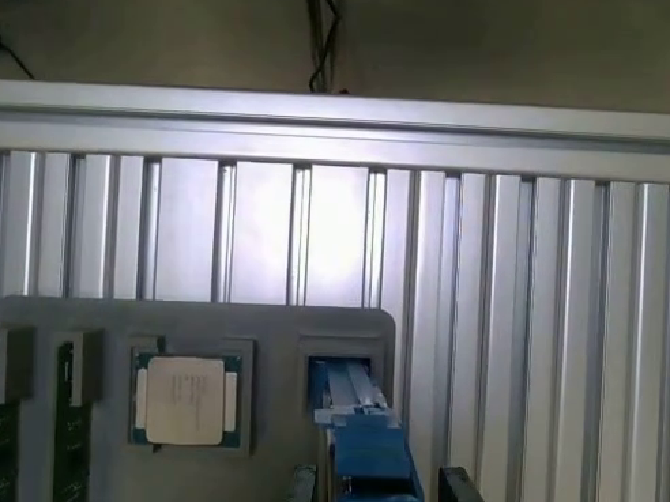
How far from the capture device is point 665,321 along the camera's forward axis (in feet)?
0.921

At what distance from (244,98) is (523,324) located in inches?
7.45

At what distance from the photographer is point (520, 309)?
0.923 ft

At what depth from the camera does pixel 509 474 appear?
0.274 meters

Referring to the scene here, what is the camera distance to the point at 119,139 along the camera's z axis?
283 mm

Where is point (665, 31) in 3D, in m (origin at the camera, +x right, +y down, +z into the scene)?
(0.724, -0.480, 1.181)

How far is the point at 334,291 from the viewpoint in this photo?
280mm

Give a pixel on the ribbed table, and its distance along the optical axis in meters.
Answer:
(311, 234), 0.282 meters

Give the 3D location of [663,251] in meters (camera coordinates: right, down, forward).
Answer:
(0.176, 0.000, 0.283)

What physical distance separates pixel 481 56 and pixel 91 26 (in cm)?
83.0

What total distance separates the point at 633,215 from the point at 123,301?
10.64 inches

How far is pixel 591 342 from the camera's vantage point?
0.279 metres

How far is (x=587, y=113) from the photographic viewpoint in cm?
28.6

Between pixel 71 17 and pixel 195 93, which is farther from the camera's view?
pixel 71 17

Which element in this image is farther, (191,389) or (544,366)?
(544,366)

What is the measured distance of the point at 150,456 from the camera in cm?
26.3

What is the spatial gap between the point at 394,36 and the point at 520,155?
3.168ft

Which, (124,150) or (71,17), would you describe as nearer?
(124,150)
